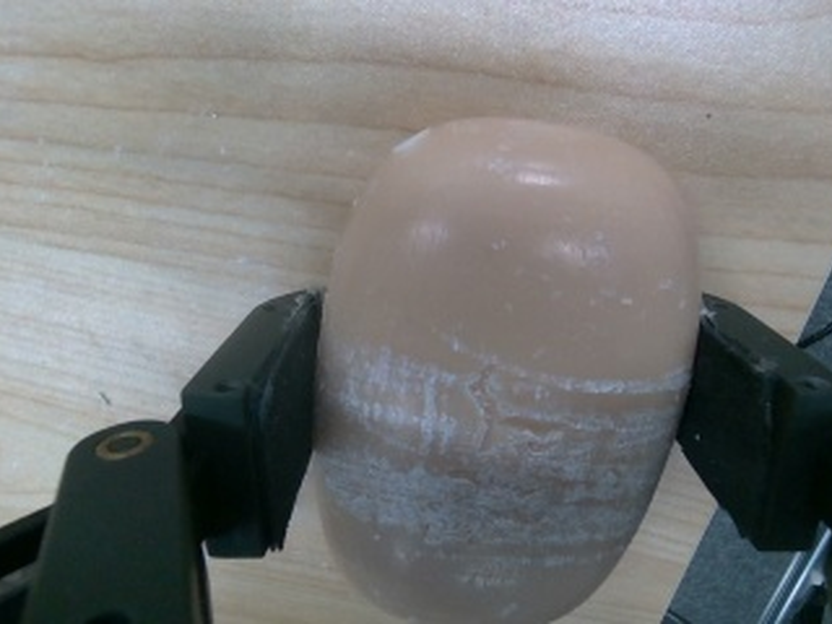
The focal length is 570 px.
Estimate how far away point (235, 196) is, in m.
0.097
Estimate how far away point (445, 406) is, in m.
0.074
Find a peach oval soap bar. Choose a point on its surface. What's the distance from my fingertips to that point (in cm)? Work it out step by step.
Where the fingertips would meet: at (503, 344), depth ~ 11.2 cm
Peach oval soap bar: at (516, 297), depth ~ 7.0 cm
Forward = object depth - fingertip depth = 7.0 - 11.2 = -4.2 cm
Right of the fingertips ~ -0.2 cm
Down from the fingertips ~ -0.8 cm
Distance = sqrt(forward**2 + right**2 + down**2) = sqrt((-4.2)**2 + (-0.2)**2 + (-0.8)**2) = 4.3 cm
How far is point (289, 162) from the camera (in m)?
0.094
